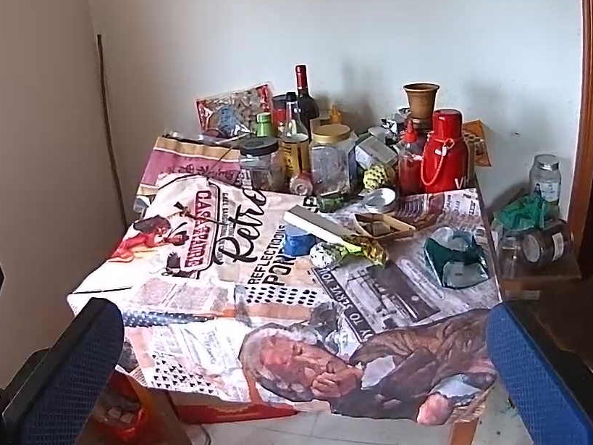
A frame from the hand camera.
the red jug grasp width: 9.4 centimetres
the lid seen at (328, 132) camera range: 99.6 centimetres
distance from the lid seen at (328, 132) to the red jug seen at (444, 156): 26.6 centimetres
